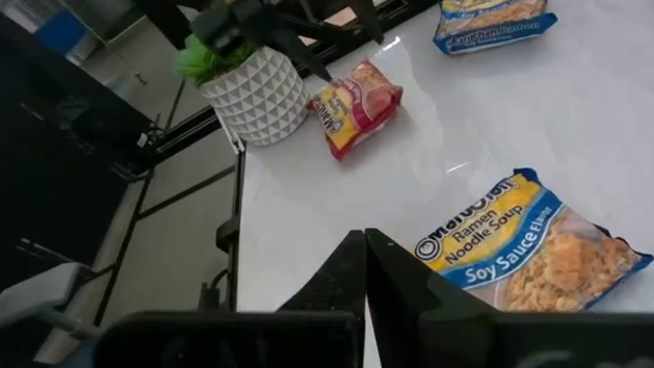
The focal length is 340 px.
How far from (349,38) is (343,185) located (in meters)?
0.294

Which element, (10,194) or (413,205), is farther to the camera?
(10,194)

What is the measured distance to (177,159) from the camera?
2.598 m

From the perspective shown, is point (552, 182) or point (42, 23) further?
point (42, 23)

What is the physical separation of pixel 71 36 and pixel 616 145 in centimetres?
485.6

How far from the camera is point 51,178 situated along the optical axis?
2.146 m

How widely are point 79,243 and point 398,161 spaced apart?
2476 millimetres

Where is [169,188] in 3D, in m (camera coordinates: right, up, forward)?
(-1.106, -0.033, 2.363)

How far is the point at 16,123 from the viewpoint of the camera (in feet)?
6.833

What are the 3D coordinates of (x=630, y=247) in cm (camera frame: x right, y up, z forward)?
(18.7, -3.9, 20.4)

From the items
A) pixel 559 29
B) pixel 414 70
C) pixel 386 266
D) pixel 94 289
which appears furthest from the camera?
pixel 94 289

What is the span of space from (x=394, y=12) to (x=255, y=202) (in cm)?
37.7

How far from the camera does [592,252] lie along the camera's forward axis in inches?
8.20

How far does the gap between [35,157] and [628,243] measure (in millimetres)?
2792

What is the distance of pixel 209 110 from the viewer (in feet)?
2.173

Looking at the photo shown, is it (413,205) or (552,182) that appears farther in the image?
(413,205)

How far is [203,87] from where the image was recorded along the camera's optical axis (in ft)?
1.468

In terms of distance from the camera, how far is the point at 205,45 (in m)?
0.258

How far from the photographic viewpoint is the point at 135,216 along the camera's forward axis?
7.714ft

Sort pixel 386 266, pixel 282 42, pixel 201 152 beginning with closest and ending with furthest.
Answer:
pixel 386 266 < pixel 282 42 < pixel 201 152

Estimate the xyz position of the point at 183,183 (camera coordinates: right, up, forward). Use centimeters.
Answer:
(-99.0, 0.4, 231.5)

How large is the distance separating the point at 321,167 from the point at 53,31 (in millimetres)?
4539

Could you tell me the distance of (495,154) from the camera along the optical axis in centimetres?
31.9
